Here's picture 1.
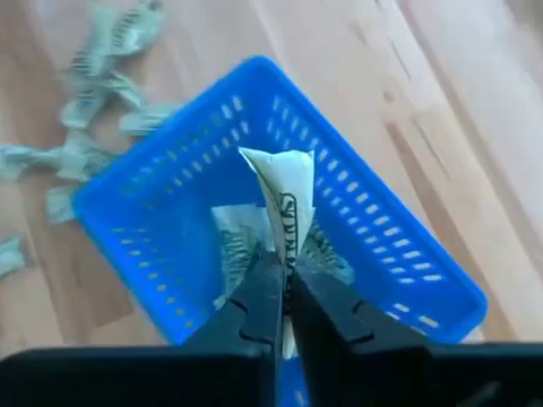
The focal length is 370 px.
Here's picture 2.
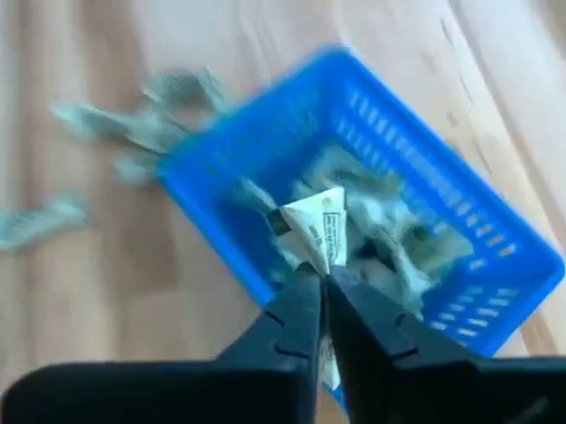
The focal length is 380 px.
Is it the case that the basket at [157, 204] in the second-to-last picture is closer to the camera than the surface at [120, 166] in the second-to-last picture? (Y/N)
N
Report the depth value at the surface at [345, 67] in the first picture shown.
9.0 inches
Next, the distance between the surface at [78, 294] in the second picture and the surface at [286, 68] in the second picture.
7.5 inches
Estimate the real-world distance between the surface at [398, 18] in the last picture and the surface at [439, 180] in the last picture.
6.1 inches
